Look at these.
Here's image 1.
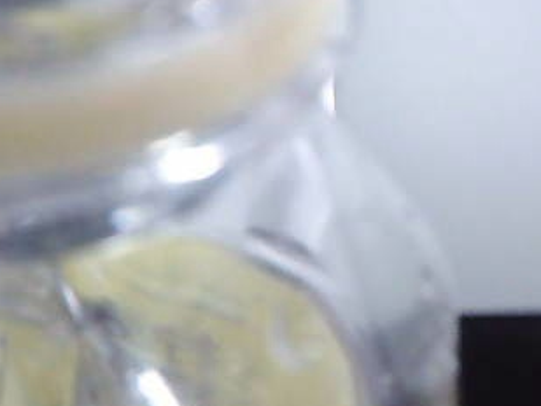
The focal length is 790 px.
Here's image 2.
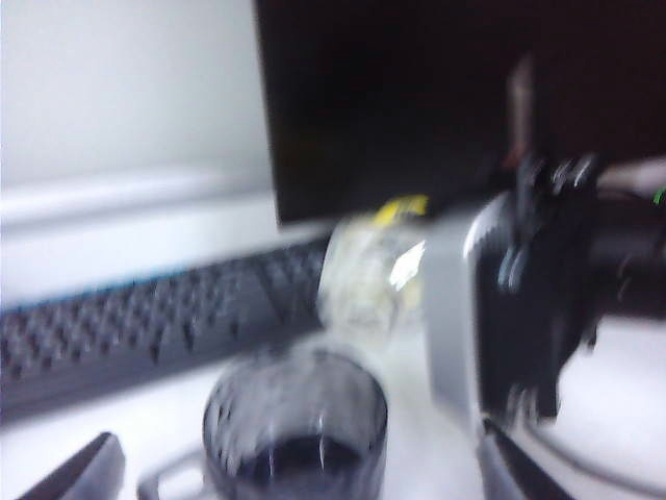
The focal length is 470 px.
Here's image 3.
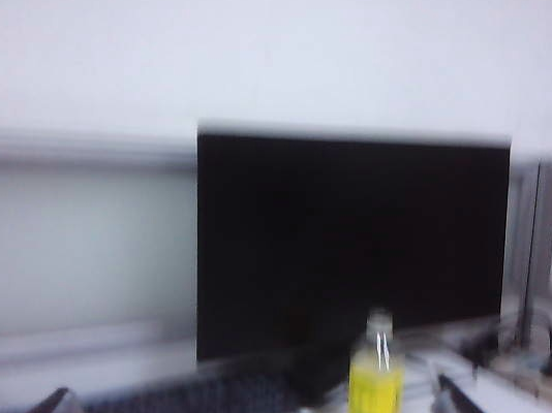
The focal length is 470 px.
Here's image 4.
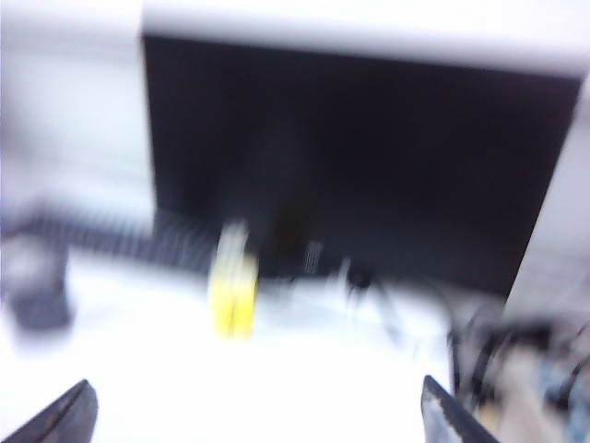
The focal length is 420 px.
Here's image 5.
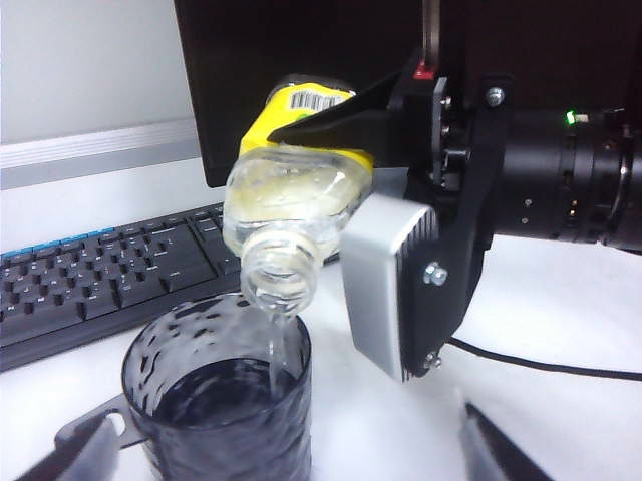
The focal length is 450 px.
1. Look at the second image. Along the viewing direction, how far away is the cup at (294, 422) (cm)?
24.4
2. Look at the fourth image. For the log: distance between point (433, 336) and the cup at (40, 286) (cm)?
56.3
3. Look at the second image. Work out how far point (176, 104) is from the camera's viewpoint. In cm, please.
41.1
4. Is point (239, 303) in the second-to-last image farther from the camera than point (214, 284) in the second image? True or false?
true
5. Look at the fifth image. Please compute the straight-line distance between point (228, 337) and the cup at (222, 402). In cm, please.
3.6
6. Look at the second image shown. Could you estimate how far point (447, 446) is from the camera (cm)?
29.3
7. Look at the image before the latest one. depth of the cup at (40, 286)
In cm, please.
55.9
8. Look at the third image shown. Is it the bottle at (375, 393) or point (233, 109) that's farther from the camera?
point (233, 109)
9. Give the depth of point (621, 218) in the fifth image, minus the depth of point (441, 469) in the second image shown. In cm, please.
-11.3
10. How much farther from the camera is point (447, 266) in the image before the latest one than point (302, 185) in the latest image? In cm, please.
36.9
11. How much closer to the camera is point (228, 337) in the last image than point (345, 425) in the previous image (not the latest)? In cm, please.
26.0
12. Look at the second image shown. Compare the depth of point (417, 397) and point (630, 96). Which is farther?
point (630, 96)
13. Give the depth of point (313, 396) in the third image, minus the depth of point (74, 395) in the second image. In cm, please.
34.3
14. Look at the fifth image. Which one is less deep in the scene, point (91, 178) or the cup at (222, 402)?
cup at (222, 402)
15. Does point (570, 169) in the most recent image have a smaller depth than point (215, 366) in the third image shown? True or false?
true
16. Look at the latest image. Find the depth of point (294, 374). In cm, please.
22.6
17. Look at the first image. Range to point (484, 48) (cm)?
34.5
